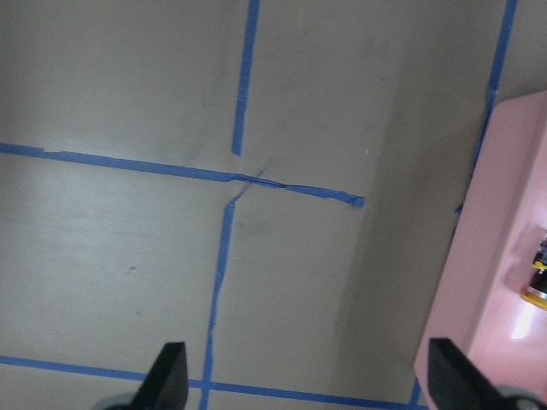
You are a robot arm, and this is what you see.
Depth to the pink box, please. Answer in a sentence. The camera sees the pink box at a depth of 33 centimeters.
